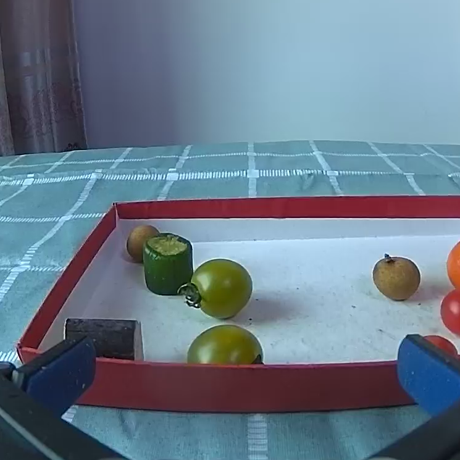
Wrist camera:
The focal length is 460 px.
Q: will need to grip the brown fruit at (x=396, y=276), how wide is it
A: about 3.0 centimetres
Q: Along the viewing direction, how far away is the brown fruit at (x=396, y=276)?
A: about 27.0 centimetres
